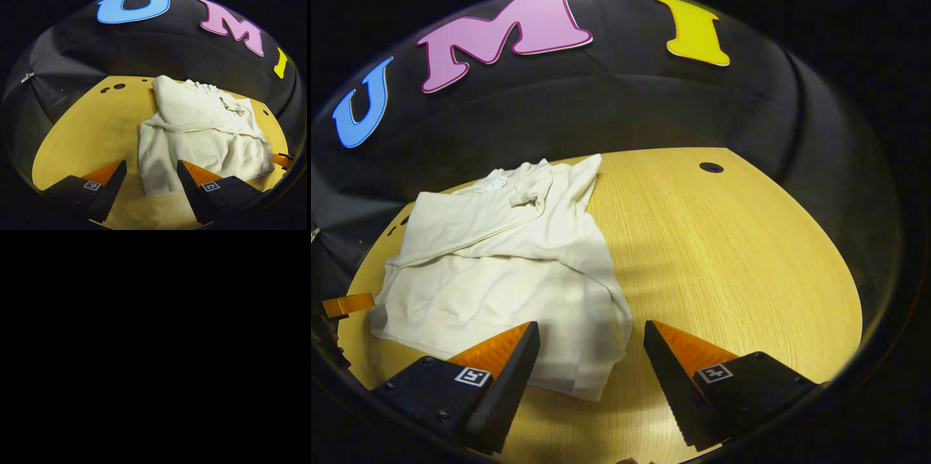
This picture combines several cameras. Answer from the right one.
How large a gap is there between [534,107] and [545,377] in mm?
514

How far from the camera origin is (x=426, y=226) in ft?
0.96

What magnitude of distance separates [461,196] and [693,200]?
499 mm

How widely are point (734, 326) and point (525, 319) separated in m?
0.22

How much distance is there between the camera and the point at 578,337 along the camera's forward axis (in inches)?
6.35

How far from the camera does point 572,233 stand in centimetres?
27.6

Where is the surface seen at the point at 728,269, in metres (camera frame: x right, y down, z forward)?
(0.134, 0.051, 0.226)

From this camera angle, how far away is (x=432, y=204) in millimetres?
309

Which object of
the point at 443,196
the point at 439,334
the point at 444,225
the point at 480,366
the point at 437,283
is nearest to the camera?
the point at 480,366

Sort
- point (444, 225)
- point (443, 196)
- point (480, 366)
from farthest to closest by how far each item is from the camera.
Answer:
point (443, 196) → point (444, 225) → point (480, 366)

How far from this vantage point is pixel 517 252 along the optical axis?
9.97 inches

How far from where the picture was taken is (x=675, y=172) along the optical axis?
41.9 cm

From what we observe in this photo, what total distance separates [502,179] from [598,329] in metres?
0.47

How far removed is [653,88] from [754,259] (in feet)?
1.39

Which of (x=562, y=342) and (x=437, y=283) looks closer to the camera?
(x=562, y=342)

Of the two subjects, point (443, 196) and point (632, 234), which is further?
point (443, 196)

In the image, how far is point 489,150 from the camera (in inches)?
16.11

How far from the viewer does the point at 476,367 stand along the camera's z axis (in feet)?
0.20

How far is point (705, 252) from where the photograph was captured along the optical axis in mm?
250

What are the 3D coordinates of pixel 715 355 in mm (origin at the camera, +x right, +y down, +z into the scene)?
(56, 75, 86)

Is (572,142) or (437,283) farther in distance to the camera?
(572,142)

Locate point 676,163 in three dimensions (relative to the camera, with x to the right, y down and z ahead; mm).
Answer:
(132, -177, 445)

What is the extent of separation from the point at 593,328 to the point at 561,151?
47.2 cm
